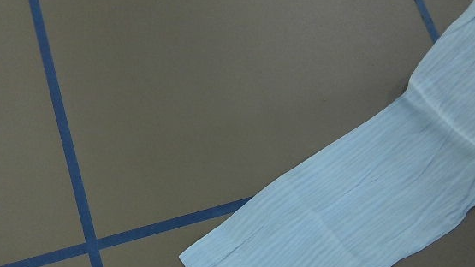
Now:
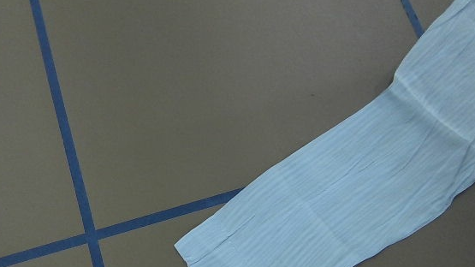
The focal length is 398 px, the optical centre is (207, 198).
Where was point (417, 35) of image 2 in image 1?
[432, 39]
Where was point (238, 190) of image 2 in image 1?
[246, 199]
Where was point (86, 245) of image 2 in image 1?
[86, 255]
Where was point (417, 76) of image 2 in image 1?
[432, 83]
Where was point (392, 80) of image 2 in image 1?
[406, 87]
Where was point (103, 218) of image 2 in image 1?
[105, 227]
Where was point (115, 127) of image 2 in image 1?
[118, 131]
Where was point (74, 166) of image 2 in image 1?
[75, 172]
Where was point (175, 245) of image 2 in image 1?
[180, 256]
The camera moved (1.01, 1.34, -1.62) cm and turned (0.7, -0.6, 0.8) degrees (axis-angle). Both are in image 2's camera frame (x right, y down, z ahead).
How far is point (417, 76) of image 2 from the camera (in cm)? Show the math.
In image 1: (432, 83)
Lens distortion: small
With the camera's turn undone = (432, 83) rotated by (-0.7, 0.6, -0.8) degrees = (435, 84)
Disparity in x = 435 − 417 = 18 px
Pixels from centre = 435 − 207 = 228 px
Depth = (focal length × move right − pixels from centre × move ahead) / disparity = (398 × 1.01 − 228 × (-1.62)) / 18 = (401.98 − (-369.36)) / 18 = 771.34 / 18 = 42.9 cm
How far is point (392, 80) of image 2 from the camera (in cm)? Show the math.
In image 1: (406, 87)
Lens distortion: small
With the camera's turn undone = (406, 87) rotated by (-0.7, 0.6, -0.8) degrees = (409, 89)
Disparity in x = 409 − 392 = 17 px
Pixels from centre = 409 − 207 = 202 px
Depth = (focal length × move right − pixels from centre × move ahead) / disparity = (398 × 1.01 − 202 × (-1.62)) / 17 = (401.98 − (-327.24)) / 17 = 729.22 / 17 = 42.9 cm
